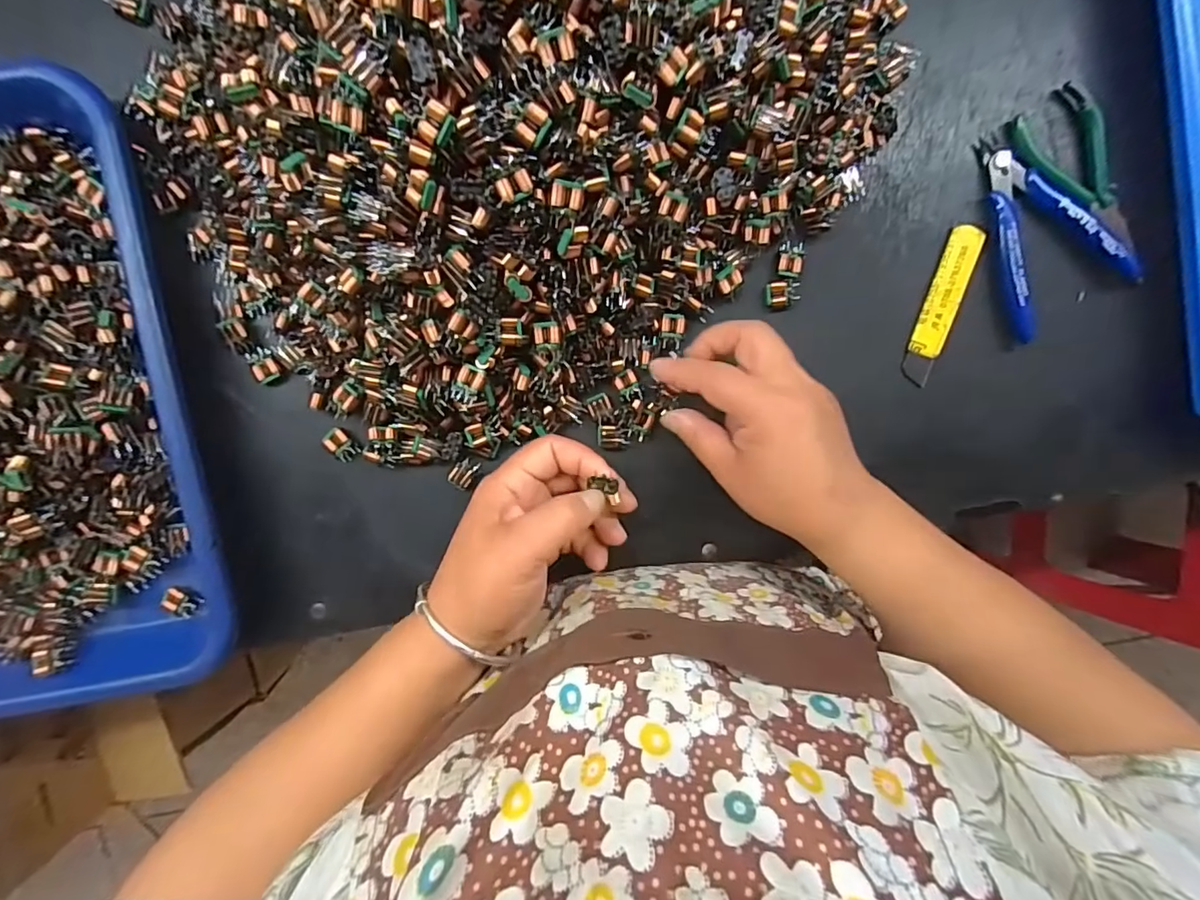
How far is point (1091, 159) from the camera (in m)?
0.32
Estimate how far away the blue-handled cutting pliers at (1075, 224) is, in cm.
32.5
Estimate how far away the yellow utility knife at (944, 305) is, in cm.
33.3
